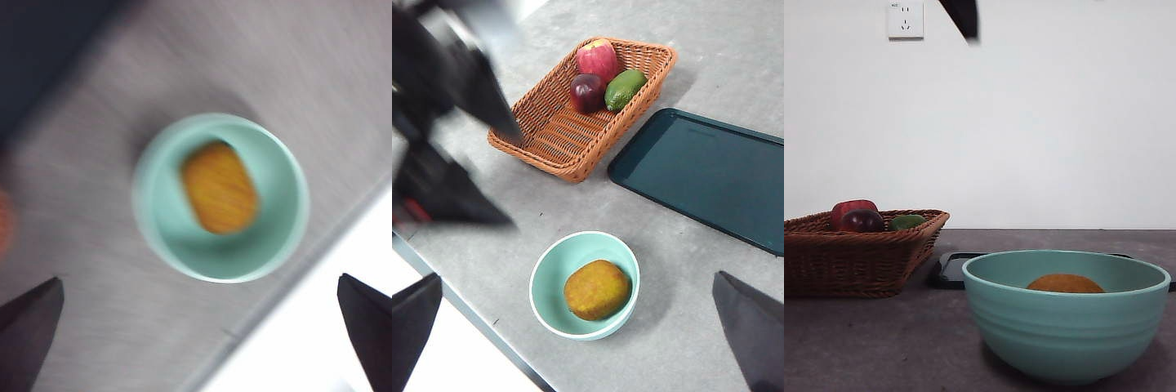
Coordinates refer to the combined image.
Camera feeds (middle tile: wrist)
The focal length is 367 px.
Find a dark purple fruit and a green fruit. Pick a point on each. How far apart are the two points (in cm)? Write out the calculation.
Dark purple fruit: pixel (588, 90), depth ≈ 58.0 cm
Green fruit: pixel (624, 89), depth ≈ 55.9 cm
Difference across the image ≈ 5.4 cm
Depth difference = 58.0 − 55.9 = 2.1 cm
Distance = √(difference across the image² + depth difference²) = √(5.4² + 2.1²) = 5.8 cm
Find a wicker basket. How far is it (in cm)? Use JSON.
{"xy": [554, 139], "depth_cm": 60.8}
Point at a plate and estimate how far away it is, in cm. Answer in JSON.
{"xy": [727, 179], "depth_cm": 47.7}
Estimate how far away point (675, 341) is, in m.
0.38
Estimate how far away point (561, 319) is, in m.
0.40
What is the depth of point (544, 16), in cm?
91.4
